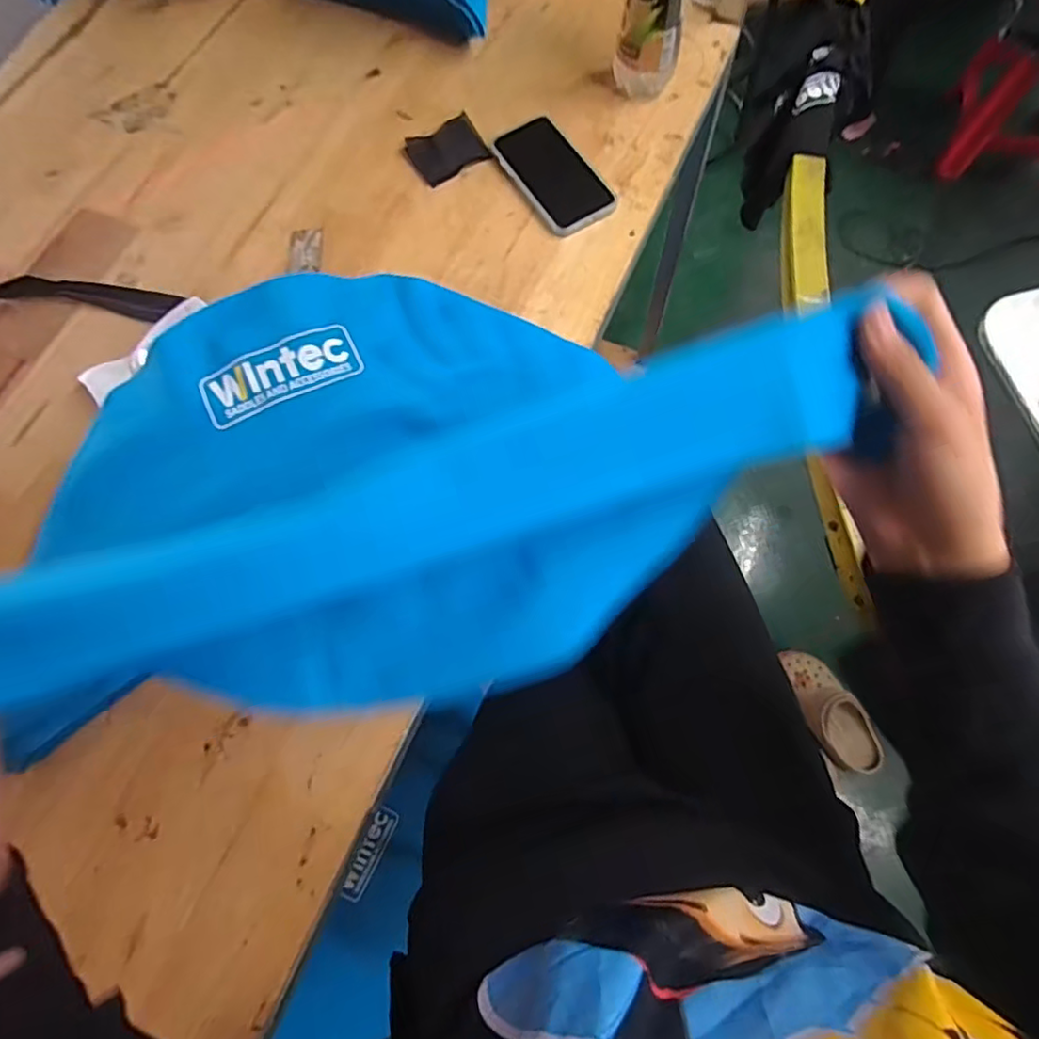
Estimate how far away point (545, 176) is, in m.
0.585
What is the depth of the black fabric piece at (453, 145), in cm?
61.3
